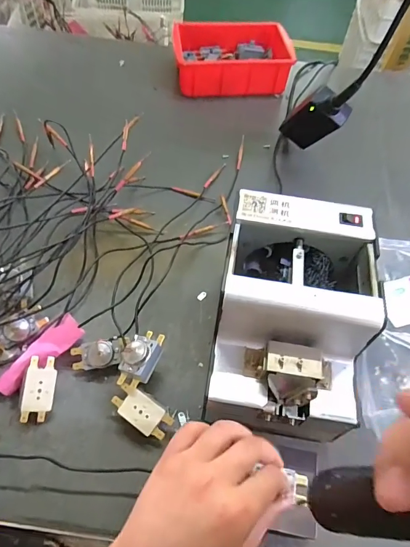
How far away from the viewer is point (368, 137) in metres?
0.627

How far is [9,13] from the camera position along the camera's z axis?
67.39 inches

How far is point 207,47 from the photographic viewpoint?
70.2 cm

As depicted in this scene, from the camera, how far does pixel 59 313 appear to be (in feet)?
1.405

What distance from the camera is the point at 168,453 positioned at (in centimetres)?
28.2

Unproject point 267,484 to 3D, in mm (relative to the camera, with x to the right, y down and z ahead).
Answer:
(42, 142, 258)

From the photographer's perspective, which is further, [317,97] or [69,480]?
[317,97]

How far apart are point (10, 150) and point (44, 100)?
1.109ft

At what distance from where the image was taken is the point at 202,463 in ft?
0.870

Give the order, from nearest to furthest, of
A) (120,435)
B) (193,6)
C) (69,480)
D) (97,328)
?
(69,480), (120,435), (97,328), (193,6)

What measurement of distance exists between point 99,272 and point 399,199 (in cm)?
44.0

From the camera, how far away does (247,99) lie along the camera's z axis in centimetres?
68.1

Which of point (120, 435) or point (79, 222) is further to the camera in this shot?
point (79, 222)

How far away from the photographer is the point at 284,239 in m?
0.354

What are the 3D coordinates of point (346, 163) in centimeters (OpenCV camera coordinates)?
(22.5, -17.4, 60.6)

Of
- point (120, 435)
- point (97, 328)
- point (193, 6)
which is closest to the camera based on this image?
point (120, 435)

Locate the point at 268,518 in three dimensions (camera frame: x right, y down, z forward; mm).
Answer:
(46, 177, 277)

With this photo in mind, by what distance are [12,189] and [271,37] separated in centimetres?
53.2

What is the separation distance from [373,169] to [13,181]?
53.7cm

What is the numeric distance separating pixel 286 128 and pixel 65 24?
1.642 meters

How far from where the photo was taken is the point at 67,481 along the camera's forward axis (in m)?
0.333

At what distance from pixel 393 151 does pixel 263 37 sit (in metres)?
0.323

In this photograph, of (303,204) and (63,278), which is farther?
(63,278)
